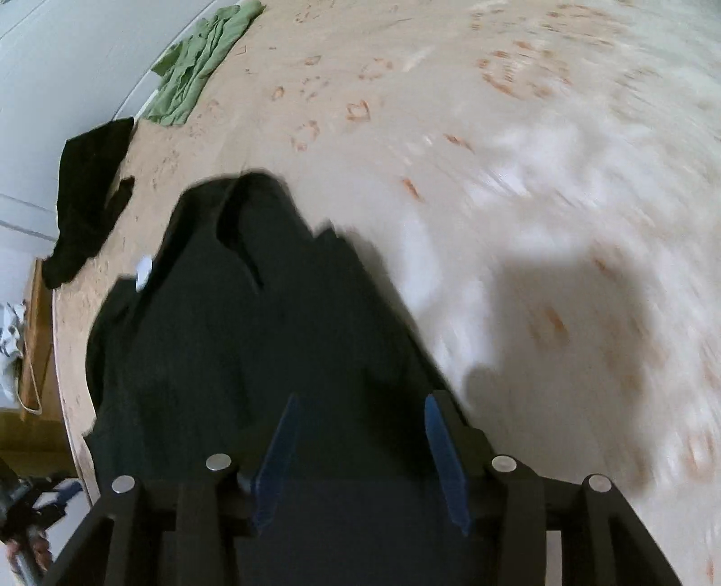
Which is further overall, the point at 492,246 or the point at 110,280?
the point at 110,280

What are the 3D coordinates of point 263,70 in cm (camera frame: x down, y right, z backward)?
(-29.9, -12.8, -31.9)

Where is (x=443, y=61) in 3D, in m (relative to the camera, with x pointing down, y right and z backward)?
(-0.202, 0.061, -0.209)

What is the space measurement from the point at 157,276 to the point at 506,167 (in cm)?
33.3

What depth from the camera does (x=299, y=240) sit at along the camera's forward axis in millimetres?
228

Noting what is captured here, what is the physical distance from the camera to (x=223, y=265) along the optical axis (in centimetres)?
25.9

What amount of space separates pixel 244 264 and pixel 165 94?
433 millimetres

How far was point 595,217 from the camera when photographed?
149 mm

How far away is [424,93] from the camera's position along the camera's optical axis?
211mm

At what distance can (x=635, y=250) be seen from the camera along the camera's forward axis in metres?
0.137

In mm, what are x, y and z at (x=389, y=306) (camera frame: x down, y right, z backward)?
(-3, 13, -195)

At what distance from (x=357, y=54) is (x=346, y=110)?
79 millimetres

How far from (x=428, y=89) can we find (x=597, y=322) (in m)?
0.200

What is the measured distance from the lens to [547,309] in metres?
0.158

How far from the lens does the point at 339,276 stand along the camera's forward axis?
205 mm

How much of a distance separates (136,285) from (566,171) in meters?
0.443

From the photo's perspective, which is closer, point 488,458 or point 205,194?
point 488,458

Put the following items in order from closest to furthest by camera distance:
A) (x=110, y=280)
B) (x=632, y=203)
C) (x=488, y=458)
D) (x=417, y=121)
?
(x=488, y=458)
(x=632, y=203)
(x=417, y=121)
(x=110, y=280)

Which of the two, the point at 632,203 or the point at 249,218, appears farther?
the point at 249,218

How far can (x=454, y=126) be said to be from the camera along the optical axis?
0.646ft

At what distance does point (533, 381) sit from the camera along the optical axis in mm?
156

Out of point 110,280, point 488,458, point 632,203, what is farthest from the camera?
point 110,280

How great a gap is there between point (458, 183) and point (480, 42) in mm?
147
